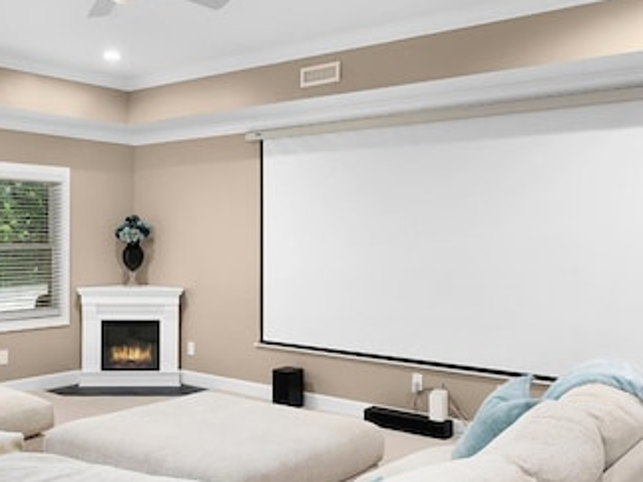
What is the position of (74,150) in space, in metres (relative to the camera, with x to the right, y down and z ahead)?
(-2.36, -0.86, 6.60)

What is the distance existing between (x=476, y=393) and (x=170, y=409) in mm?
2425

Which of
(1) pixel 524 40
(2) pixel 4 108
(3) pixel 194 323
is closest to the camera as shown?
(1) pixel 524 40

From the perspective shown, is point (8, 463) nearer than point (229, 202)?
Yes

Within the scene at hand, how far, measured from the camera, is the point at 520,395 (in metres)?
2.64

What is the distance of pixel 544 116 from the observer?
5038mm

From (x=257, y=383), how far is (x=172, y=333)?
3.28 feet

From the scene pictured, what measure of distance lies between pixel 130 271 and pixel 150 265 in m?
0.21

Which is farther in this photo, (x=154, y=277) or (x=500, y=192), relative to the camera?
(x=154, y=277)

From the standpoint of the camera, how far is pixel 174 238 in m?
6.89

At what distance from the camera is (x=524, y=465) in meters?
1.67

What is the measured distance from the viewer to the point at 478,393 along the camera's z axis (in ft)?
17.2

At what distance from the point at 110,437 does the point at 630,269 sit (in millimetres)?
3326

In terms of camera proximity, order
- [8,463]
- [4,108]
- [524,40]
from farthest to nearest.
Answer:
[4,108]
[524,40]
[8,463]

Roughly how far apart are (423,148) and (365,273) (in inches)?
42.1

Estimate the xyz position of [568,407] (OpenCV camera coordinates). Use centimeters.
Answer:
(72, 49, 221)

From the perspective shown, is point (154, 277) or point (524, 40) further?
point (154, 277)

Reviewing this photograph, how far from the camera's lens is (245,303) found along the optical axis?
21.2ft

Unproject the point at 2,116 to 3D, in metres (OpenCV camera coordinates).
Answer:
(-2.75, -1.08, 5.91)

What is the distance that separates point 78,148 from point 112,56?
124 cm

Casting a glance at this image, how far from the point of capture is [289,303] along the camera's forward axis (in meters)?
6.17

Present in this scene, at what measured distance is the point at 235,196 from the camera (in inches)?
256

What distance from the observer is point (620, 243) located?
4.76 metres
